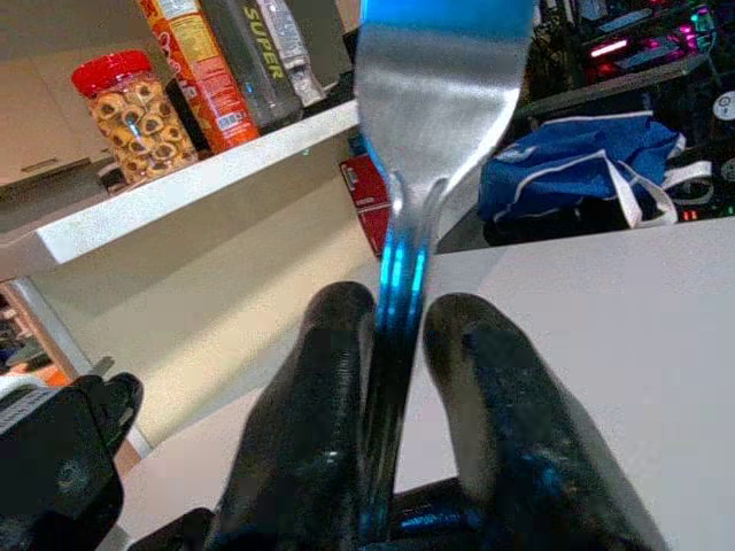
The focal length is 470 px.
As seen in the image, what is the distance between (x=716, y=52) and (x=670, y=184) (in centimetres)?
40.1

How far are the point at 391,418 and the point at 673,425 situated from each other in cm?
34.3

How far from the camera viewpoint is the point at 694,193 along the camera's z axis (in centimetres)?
71.2

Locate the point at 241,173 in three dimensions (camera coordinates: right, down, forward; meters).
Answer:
(-0.143, -0.112, 0.525)

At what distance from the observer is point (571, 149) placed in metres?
0.739

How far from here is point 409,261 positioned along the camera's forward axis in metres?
0.091

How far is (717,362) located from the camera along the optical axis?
37.7cm

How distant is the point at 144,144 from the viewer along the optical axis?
536 mm

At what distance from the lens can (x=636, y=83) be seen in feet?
2.963

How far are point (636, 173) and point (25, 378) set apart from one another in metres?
0.793

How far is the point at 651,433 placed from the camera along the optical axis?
34.1 cm

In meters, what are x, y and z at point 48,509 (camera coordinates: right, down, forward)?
(-0.077, 0.058, 0.112)

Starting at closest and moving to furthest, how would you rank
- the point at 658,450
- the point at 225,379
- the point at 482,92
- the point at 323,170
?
1. the point at 482,92
2. the point at 658,450
3. the point at 225,379
4. the point at 323,170

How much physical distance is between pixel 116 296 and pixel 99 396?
52.9 cm

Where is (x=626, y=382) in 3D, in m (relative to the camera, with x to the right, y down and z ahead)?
(0.224, 0.096, 0.396)

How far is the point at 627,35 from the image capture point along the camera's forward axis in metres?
1.044

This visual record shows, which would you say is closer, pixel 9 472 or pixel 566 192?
pixel 9 472

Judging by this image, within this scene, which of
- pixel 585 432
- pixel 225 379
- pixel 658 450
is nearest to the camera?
pixel 585 432

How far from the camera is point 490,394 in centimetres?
6.6

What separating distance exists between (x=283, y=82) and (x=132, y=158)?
23.2 centimetres

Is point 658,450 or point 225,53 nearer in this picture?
point 658,450

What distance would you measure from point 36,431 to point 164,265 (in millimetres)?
585

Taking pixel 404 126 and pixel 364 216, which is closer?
pixel 404 126
